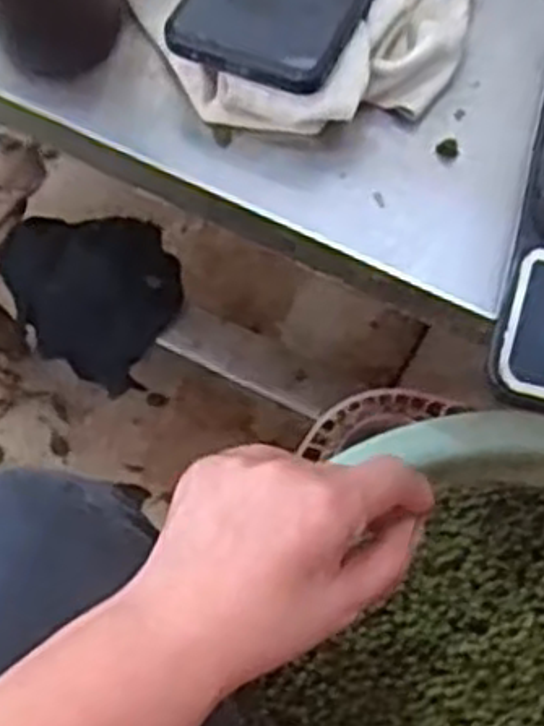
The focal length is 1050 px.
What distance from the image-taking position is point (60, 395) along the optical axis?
0.951 meters

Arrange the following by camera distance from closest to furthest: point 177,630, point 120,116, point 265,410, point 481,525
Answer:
point 177,630 < point 120,116 < point 481,525 < point 265,410

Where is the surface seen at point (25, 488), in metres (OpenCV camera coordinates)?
(-0.098, 0.050, 0.417)

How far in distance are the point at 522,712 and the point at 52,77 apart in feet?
1.328

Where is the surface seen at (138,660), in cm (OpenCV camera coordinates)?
(-4.6, 10.1, 34.9)

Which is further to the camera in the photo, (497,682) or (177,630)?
(497,682)

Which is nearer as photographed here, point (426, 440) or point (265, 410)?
point (426, 440)

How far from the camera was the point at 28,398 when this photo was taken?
0.955 metres

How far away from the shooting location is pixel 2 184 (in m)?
0.765

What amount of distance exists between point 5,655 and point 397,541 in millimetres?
158

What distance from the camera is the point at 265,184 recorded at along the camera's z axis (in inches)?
20.33

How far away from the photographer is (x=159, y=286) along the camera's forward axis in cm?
73.6

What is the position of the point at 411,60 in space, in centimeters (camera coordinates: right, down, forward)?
(6.6, -13.9, 52.5)

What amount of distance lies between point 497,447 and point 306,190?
0.177 m

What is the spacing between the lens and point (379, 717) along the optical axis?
1.792 feet

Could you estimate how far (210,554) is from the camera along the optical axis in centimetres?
37.4

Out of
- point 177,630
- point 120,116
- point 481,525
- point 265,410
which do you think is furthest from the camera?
point 265,410

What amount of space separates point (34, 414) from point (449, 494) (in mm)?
471

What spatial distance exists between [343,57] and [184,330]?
0.262m

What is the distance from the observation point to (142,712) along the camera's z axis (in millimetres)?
341

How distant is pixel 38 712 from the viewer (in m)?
0.337

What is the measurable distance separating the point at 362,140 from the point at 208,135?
7.4cm

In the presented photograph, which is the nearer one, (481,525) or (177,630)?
(177,630)
